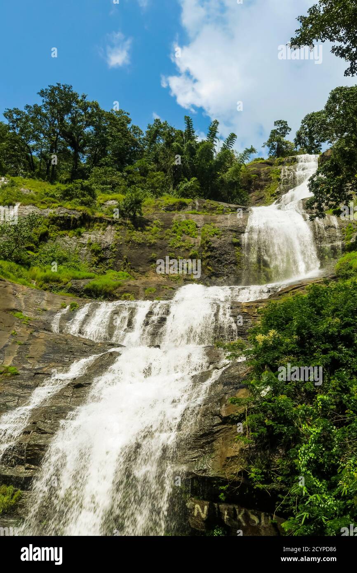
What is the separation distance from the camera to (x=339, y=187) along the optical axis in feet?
53.9

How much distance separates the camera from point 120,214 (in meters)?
31.2

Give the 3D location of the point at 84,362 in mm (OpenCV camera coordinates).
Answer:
(-3755, 3016, 13516)

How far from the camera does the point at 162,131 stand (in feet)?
163

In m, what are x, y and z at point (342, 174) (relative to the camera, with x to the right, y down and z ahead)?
(8.01, -5.49, 16.58)

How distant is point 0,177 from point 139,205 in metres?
14.3

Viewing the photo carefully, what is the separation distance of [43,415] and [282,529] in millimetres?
7119

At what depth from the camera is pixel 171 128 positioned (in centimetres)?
4650

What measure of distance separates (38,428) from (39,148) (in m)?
40.1

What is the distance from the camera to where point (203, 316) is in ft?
57.3

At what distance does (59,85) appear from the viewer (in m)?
38.5

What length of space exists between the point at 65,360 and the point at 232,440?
8.33 m

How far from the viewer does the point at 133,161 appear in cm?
4597

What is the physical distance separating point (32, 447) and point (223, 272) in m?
20.0

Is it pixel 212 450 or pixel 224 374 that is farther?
pixel 224 374

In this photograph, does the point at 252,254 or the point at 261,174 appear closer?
the point at 252,254

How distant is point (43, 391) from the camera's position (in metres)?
11.6

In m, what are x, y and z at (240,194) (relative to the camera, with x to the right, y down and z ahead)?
(7.85, -11.66, 42.91)

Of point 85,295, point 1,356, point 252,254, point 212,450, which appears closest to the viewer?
point 212,450

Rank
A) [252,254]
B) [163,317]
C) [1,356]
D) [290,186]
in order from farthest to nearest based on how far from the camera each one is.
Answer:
[290,186], [252,254], [163,317], [1,356]

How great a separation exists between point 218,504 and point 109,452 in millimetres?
3264

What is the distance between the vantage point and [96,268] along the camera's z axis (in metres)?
26.7
